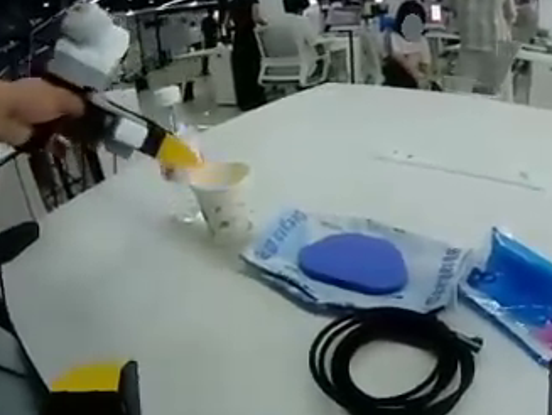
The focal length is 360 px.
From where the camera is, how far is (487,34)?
2.01m

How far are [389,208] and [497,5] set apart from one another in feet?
8.07

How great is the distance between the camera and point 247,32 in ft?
11.10

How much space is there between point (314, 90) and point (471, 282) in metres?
0.99

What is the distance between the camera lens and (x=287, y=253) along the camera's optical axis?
373 millimetres

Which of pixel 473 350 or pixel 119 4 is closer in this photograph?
pixel 473 350

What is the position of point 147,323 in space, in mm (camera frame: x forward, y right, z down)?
(320, -129, 110)

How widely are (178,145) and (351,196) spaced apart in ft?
0.81

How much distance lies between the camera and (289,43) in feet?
9.36

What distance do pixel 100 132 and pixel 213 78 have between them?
182.73 inches

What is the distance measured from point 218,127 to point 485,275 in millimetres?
726

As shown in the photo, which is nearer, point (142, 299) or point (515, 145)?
point (142, 299)

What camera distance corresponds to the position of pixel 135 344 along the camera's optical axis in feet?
0.97

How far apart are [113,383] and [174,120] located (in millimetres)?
384

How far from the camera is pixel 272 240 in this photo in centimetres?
38.4

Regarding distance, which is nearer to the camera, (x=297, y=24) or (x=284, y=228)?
(x=284, y=228)

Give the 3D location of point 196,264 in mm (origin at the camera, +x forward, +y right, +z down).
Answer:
(394, -91, 63)

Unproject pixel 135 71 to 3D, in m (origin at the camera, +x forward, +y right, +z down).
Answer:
(5.279, -2.385, -2.197)

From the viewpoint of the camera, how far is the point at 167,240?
17.53 inches

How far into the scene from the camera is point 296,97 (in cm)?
108.0

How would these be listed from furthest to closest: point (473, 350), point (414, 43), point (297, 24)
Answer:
point (297, 24) > point (414, 43) > point (473, 350)

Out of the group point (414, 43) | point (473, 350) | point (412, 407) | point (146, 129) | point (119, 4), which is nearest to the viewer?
point (412, 407)

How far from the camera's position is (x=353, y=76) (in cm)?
351.2
